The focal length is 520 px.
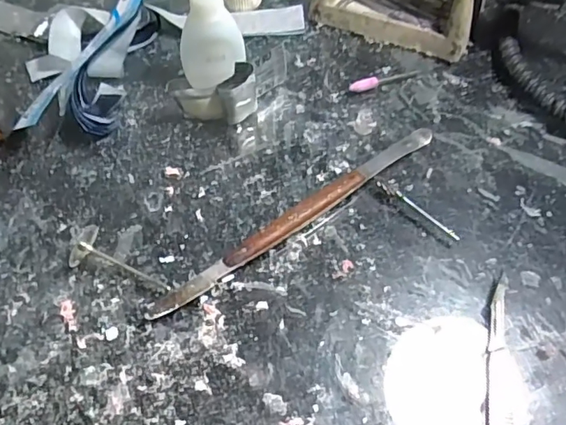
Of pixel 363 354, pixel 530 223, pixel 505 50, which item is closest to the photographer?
pixel 363 354

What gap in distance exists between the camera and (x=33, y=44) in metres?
0.332

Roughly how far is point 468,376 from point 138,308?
0.147 meters

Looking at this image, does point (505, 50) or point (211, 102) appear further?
point (505, 50)

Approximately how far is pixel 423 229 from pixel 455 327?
52 mm

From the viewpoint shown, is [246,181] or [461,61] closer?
[246,181]

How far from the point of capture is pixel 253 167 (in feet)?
0.923

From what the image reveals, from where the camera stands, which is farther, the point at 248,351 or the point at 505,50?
the point at 505,50

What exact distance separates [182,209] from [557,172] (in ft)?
0.652

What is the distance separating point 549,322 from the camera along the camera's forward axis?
237 millimetres

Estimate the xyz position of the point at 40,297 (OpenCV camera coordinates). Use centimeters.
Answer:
(-11.2, 3.9, 23.8)

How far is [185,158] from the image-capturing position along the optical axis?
0.284 m

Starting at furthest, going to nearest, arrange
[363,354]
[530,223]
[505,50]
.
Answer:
[505,50] > [530,223] > [363,354]

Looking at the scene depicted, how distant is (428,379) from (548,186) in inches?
5.04

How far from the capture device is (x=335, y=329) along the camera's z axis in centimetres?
23.3

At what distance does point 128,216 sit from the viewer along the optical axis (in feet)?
0.865

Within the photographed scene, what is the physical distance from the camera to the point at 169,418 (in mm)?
210

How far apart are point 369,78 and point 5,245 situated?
21.6 centimetres

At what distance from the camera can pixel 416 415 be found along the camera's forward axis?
0.698 feet

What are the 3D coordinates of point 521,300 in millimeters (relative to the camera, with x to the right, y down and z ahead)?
(109, 40, 242)

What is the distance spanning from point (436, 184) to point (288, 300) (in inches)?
4.04

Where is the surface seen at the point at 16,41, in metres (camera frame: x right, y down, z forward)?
(-0.170, -0.109, 0.334)

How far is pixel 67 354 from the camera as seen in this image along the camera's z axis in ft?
0.734
